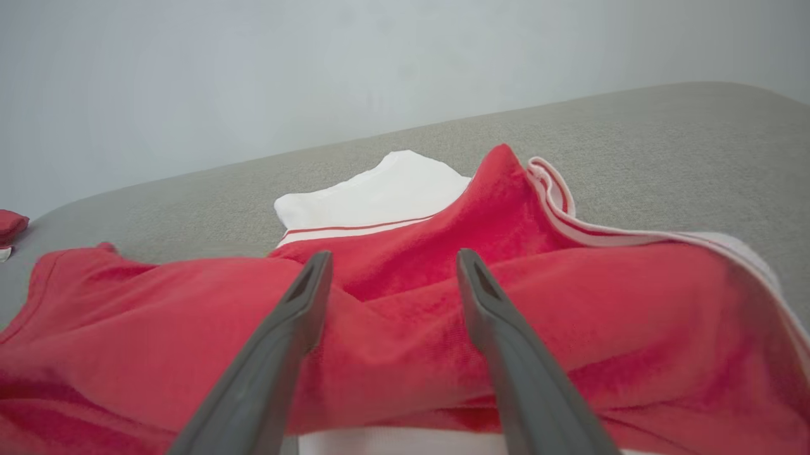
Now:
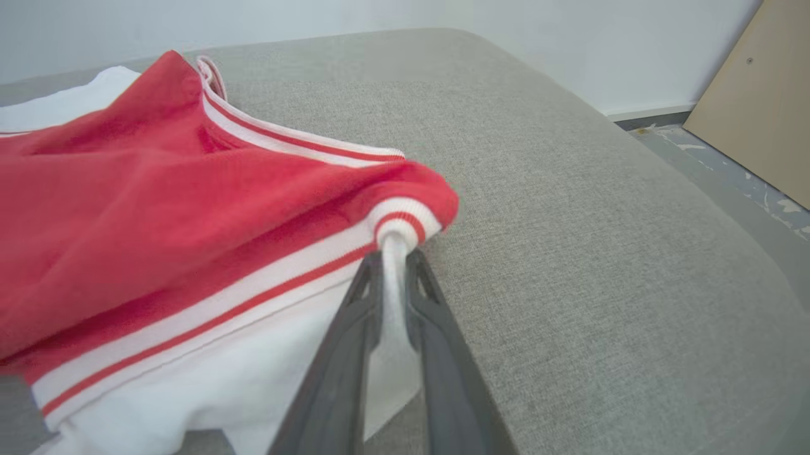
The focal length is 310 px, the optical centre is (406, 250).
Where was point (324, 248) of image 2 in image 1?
out of view
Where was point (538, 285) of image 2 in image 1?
out of view
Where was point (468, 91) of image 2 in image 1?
out of view
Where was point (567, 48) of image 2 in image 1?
out of view
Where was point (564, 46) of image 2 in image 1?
out of view
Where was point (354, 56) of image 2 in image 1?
[656, 132]
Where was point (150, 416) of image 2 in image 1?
out of view
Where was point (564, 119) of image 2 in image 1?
out of view
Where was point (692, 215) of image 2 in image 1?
out of view
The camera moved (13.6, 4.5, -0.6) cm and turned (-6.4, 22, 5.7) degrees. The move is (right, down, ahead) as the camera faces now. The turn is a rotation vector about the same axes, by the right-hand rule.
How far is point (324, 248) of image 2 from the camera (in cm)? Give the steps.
Match in image 1: out of view, so can't triangulate
Depth by eye: about 13.3 cm
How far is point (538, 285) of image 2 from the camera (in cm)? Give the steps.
Match in image 1: out of view, so can't triangulate
Depth by eye: about 13.6 cm
